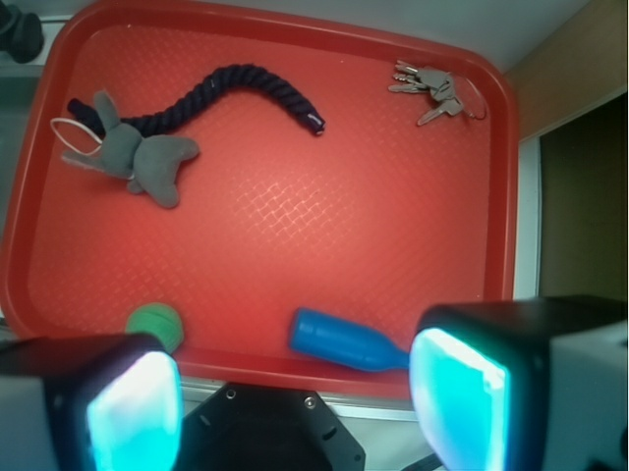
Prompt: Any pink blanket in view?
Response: No

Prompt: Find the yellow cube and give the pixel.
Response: Not in the image

